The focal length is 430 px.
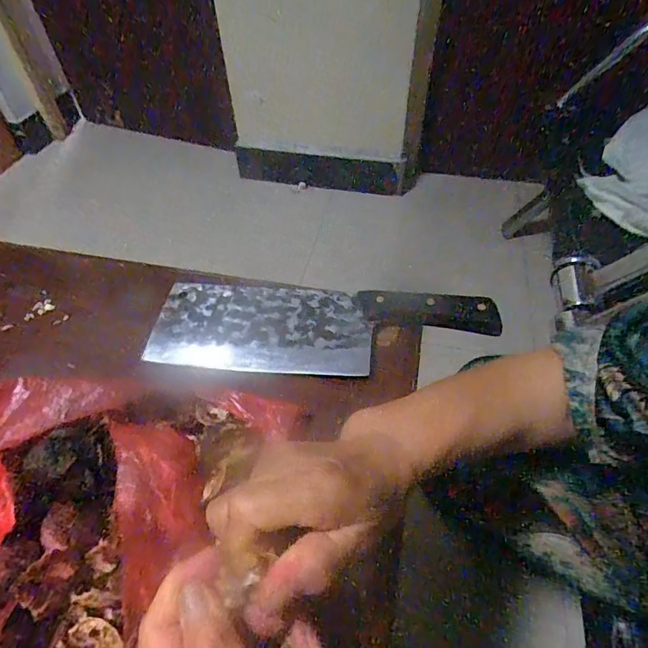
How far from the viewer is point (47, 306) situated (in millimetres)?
411

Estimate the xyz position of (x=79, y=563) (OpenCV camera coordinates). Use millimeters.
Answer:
(-145, 142, 254)

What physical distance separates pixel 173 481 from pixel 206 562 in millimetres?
89

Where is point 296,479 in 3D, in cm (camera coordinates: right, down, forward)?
(-1.3, 7.5, 20.9)

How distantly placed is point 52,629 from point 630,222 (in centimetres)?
85.3

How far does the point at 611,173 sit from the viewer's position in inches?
31.05

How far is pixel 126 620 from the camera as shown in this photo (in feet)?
0.788

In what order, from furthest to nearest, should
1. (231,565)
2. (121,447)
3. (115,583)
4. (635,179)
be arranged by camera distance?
(635,179), (121,447), (115,583), (231,565)

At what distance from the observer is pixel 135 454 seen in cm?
28.1

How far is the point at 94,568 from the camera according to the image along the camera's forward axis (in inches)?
10.05

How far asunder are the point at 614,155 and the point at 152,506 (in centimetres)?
97.8

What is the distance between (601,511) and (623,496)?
0.023 meters

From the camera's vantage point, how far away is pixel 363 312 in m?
0.387

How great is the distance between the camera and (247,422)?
313 millimetres

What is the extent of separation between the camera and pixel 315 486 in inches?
8.01

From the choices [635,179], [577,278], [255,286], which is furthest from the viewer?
[635,179]

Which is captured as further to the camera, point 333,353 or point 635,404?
point 333,353

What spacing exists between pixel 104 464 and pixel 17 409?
0.072 m

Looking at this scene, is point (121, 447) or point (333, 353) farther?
point (333, 353)

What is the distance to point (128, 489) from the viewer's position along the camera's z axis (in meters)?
0.262

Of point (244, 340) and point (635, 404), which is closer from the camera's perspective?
point (635, 404)

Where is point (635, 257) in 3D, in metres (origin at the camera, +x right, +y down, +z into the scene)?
(0.418, -0.090, 0.578)

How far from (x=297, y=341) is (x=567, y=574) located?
1.168 ft
